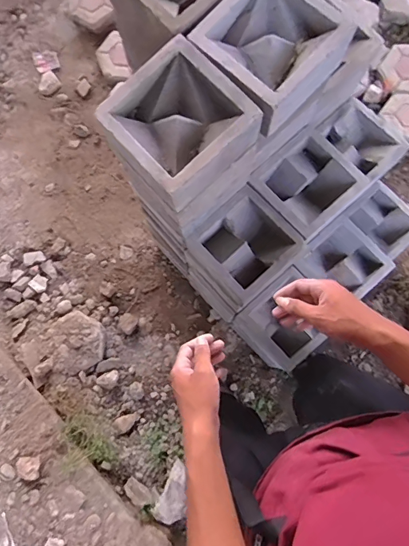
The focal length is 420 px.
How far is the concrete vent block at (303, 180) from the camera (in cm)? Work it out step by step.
Edge pixels: (278, 212), (341, 153)
True size: about 20.4 cm
Size in the image = sqrt((341 - 278)^2 + (212 - 153)^2) = 86 px
Distance from the camera = focal length * true size / size in the image = 420 * 20.4 / 86 = 99.6 cm
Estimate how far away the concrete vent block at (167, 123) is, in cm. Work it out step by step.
Edge pixels: (132, 187), (239, 89)
True size: about 24.8 cm
Size in the image = sqrt((239 - 132)^2 + (187 - 89)^2) = 145 px
Distance from the camera = focal length * true size / size in the image = 420 * 24.8 / 145 = 71.8 cm
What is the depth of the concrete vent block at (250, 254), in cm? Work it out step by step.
Edge pixels: (212, 284), (284, 219)
True size: about 22.6 cm
Size in the image = sqrt((284 - 212)^2 + (284 - 219)^2) = 97 px
Distance from the camera = focal length * true size / size in the image = 420 * 22.6 / 97 = 97.9 cm
